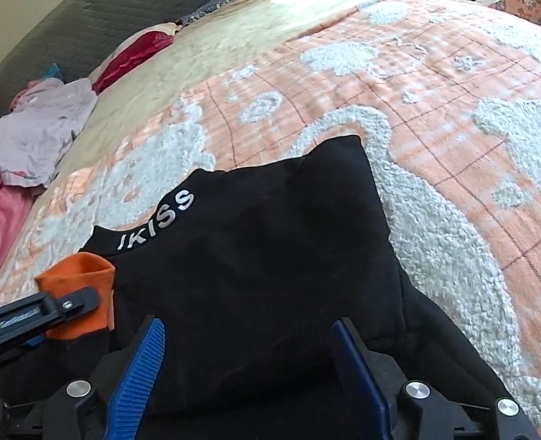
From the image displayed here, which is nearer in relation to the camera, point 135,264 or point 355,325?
point 355,325

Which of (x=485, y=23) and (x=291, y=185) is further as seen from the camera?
(x=485, y=23)

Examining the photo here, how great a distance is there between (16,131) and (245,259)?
1.001 metres

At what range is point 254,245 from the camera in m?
0.231

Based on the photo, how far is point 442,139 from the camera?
0.745 ft

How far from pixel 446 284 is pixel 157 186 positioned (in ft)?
1.095

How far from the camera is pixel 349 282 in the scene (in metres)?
0.173

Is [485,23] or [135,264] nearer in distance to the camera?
[135,264]

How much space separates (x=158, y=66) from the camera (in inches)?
39.20

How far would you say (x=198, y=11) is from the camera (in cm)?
147.6

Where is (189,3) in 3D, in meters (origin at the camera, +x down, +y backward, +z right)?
(-1.230, -1.546, -0.428)

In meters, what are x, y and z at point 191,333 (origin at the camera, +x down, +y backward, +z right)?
(0.074, -0.205, -0.051)

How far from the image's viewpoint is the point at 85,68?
162.5 cm

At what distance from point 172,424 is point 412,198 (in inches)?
8.10

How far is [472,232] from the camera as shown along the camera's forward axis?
16.7cm

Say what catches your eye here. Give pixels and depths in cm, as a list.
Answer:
- collar [156,224]: 29.5 cm
- orange cuff [80,281]: 22.5 cm

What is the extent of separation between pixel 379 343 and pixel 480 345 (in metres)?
0.052

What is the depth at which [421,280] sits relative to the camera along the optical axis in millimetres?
166
